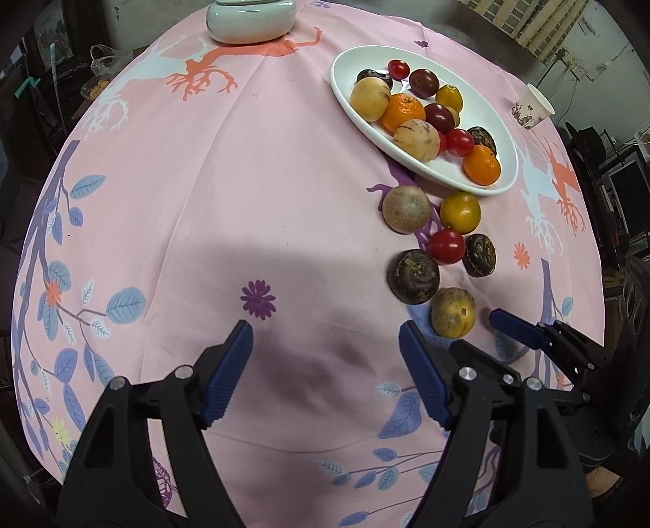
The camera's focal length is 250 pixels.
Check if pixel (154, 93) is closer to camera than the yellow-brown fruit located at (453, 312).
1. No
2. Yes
1
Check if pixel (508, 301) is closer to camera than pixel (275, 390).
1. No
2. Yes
1
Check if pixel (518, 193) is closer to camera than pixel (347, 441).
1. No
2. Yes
1
